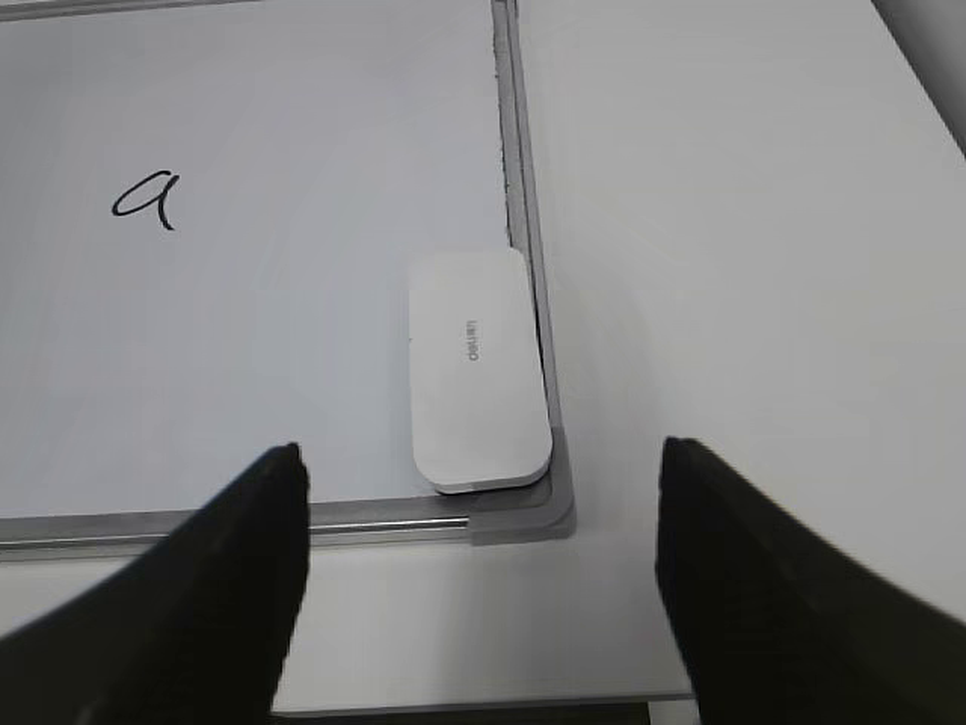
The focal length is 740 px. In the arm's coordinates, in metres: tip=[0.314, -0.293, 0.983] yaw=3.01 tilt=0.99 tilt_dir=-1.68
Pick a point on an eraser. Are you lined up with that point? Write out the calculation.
Eraser: at (476, 372)
Where the gripper would land if lowered vertically: (491, 678)
Gap right in the picture: about -0.004 m
Gap up in the picture: about 0.136 m
Picture right, in the arm's axes = (cos(yaw), sin(yaw)) = (cos(3.01), sin(3.01)) = (-0.991, 0.131)
Picture up, in the arm's axes = (-sin(yaw), cos(yaw)) = (-0.131, -0.991)
Move = gap right * picture right + gap up * picture up = -0.004 * (-0.991, 0.131) + 0.136 * (-0.131, -0.991) = (-0.014, -0.135) m
Goal = tip + move = (0.314, -0.293) + (-0.014, -0.135) = (0.300, -0.428) m
Length of the move = sqrt((-0.014)^2 + (-0.135)^2) = 0.136 m
Lined up (within 0.02 m)? 0.136 >= 0.02, so no
